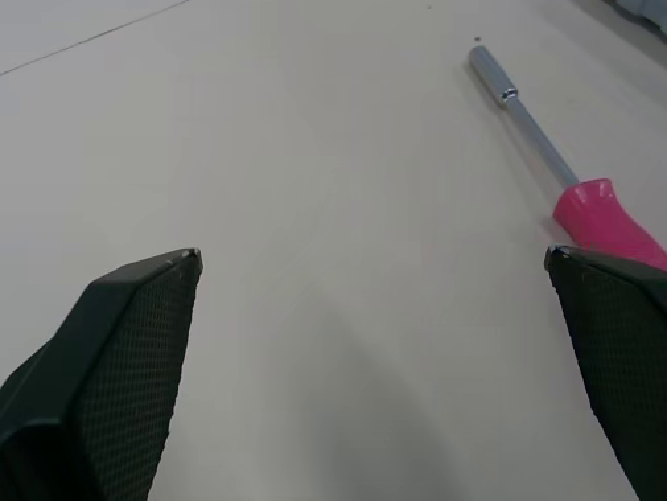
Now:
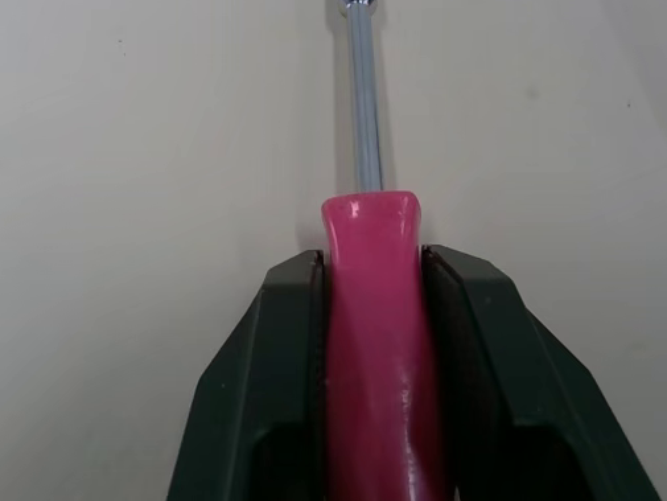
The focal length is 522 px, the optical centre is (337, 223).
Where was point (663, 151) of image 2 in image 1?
[652, 104]
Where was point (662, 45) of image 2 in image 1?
[622, 54]
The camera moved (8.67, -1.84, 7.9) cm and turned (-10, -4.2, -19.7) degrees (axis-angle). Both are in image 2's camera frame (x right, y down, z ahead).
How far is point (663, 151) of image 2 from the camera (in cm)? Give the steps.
Match in image 1: (652, 104)
Lens distortion: small
Without the rotation = (652, 104) rotated by (10, 4.2, 19.7) degrees = (760, 130)
Parallax in x = 760 - 663 = 97 px
Pixels from centre = 760 - 337 = 423 px
Depth = (focal length * move right - pixels from centre * move ahead) / parallax = (522 * 8.67 - 423 * 7.9) / 97 = (4525.74 - 3341.7) / 97 = 1184.04 / 97 = 12.2 cm
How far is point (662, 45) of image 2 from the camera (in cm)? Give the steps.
Match in image 1: (622, 54)
Lens distortion: small
Without the rotation = (622, 54) rotated by (10, 4.2, 19.7) degrees = (755, 66)
Parallax in x = 755 - 662 = 93 px
Pixels from centre = 755 - 337 = 418 px
Depth = (focal length * move right - pixels from centre * move ahead) / parallax = (522 * 8.67 - 418 * 7.9) / 93 = (4525.74 - 3302.2) / 93 = 1223.54 / 93 = 13.2 cm
